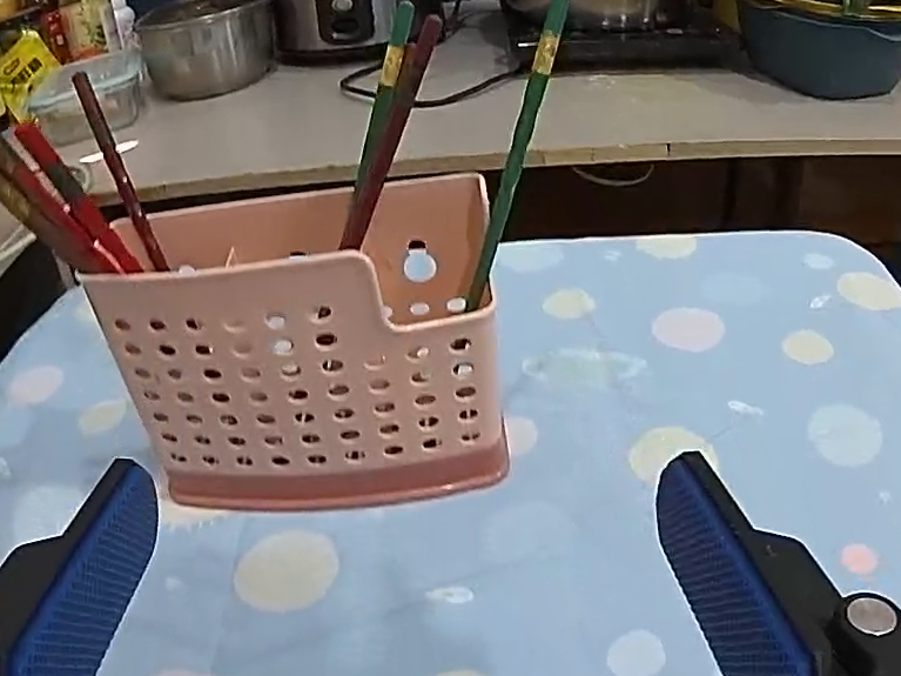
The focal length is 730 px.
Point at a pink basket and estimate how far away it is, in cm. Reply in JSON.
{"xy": [295, 370], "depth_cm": 32.1}
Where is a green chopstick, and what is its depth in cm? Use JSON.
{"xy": [374, 132], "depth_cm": 31.0}
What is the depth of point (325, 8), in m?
0.868
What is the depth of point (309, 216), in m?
0.347
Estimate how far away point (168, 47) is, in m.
0.852
